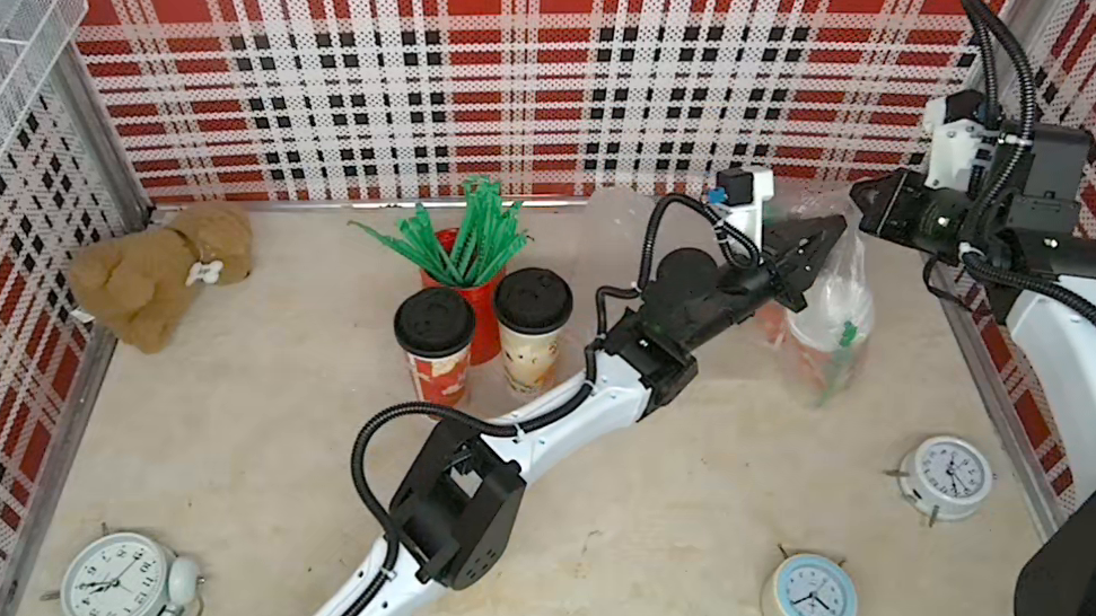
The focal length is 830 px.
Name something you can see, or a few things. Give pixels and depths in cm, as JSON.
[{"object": "brown teddy bear", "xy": [141, 284], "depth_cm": 99.3}, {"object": "green straws bundle", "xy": [491, 230], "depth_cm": 97.4}]
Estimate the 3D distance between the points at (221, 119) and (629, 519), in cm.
76.0
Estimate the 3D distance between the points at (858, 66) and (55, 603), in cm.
113.5
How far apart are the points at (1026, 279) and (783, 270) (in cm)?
22.7
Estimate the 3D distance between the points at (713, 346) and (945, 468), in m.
0.33
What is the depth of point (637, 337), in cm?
81.9
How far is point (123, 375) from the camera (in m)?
1.05
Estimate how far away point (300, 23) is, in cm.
103.8
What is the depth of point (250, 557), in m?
0.90
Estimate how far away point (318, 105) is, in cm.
114.7
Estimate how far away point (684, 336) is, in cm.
78.3
